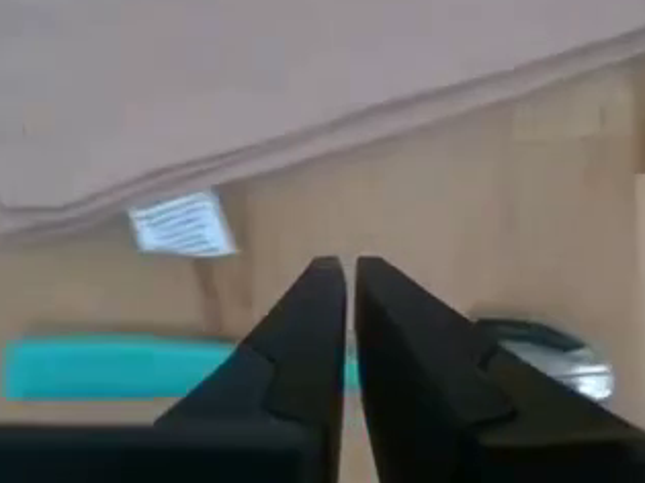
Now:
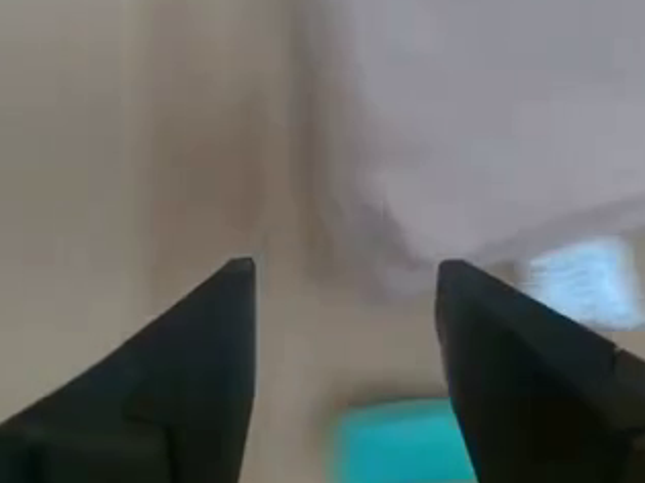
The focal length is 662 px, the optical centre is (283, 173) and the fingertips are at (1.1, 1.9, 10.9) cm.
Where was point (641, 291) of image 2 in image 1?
[228, 230]
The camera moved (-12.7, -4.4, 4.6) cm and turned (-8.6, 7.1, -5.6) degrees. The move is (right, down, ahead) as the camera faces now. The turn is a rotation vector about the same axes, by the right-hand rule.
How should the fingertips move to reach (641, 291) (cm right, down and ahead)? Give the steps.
In image 1: (228, 230)
Lens distortion: small
Without the rotation = (228, 230) rotated by (8.6, -7.1, 5.6) degrees = (144, 121)
Disparity in x = 144 − 641 = -497 px
Pixels from centre = 144 − 283 = -139 px
Depth = (focal length × move right − pixels from centre × move ahead) ÷ disparity = (662 × (-12.7) − (-139) × 4.6) ÷ (-497) = (-8407.4 − (-639.4)) ÷ (-497) = -7768 ÷ (-497) = 15.6 cm
Right of the camera = (x − centre x) × depth ÷ focal length = (641 − 283) × 15.6 ÷ 662 = 8.4 cm
Down from the camera = (y − centre y) × depth ÷ focal length = (291 − 173) × 15.6 ÷ 662 = 2.8 cm
Offset = (right, down, depth) − fingertips = (8.4, 2.8, 15.6) − (1.1, 1.9, 10.9) = (7.3, 0.9, 4.7) cm
Would closing now pinch that exact spot? no
